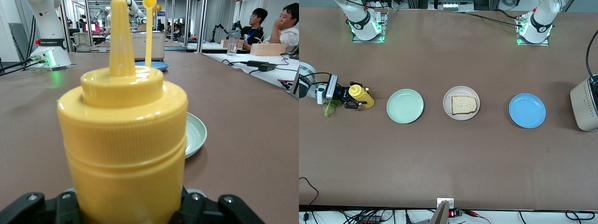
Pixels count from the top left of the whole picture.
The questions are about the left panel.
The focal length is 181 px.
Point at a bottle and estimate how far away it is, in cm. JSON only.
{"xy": [123, 140], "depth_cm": 7.3}
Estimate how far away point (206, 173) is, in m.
0.27
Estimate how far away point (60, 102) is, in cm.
8.3
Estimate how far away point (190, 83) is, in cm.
70.7
